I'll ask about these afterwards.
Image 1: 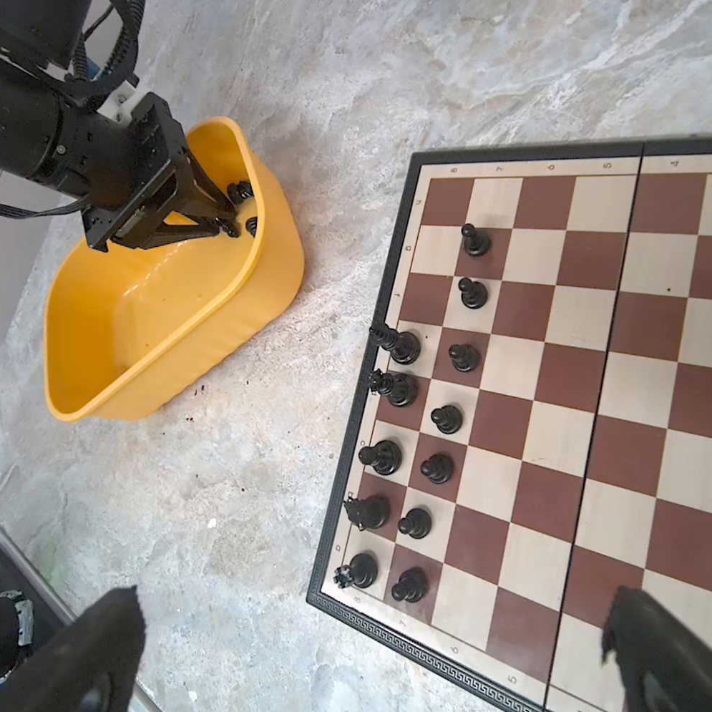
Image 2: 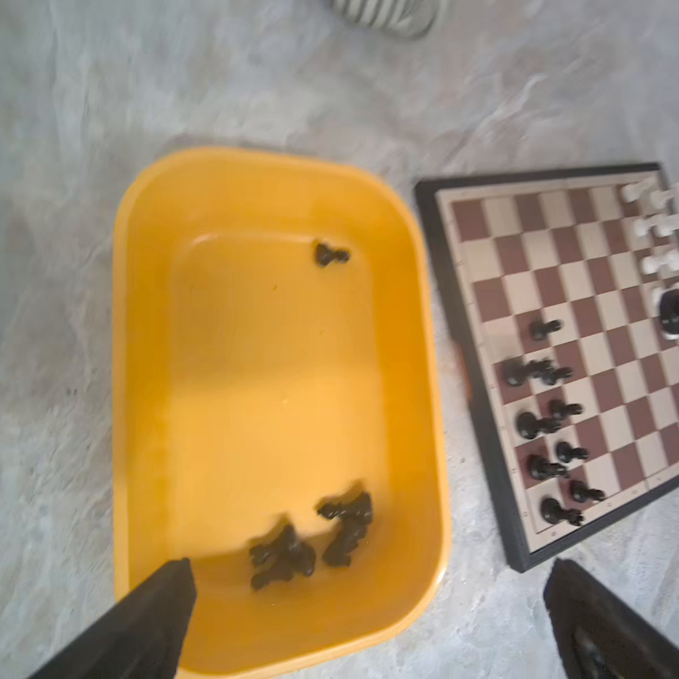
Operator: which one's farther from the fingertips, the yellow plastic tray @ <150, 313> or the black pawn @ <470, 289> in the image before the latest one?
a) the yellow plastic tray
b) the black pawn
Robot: a) the yellow plastic tray
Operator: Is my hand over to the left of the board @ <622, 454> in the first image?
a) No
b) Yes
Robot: b) Yes
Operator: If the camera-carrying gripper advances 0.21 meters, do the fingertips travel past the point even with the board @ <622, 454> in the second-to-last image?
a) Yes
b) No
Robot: a) Yes
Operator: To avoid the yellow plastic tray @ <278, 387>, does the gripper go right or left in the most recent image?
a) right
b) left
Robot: a) right
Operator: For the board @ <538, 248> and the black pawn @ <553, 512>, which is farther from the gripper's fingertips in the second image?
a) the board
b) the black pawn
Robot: a) the board
